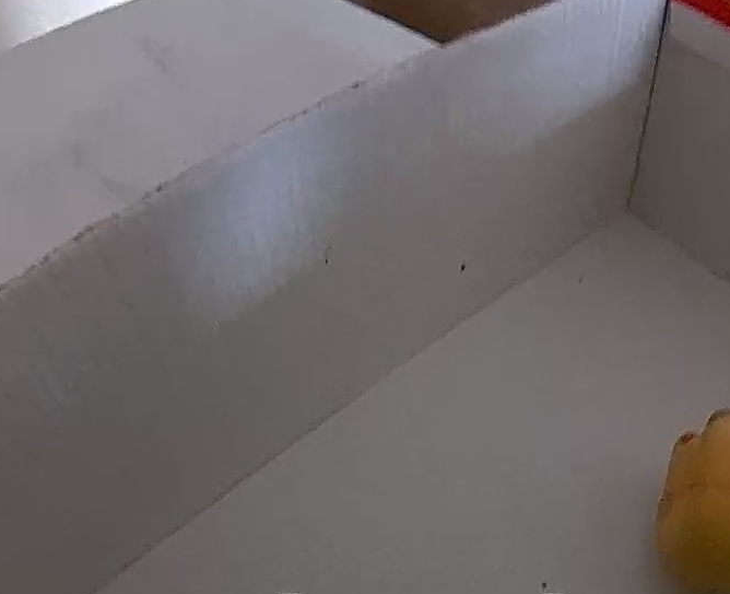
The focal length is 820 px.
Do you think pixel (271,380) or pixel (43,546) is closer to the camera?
pixel (43,546)
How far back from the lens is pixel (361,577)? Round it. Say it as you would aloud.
twenty-two centimetres
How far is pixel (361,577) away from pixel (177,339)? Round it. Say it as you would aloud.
nine centimetres
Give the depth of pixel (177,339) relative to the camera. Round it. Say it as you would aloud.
nineteen centimetres
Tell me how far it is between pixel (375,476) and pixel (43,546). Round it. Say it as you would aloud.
ten centimetres
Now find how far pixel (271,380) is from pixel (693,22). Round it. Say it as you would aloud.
eighteen centimetres
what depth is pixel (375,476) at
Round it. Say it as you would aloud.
twenty-four centimetres
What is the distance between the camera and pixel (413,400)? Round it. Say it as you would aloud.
twenty-six centimetres
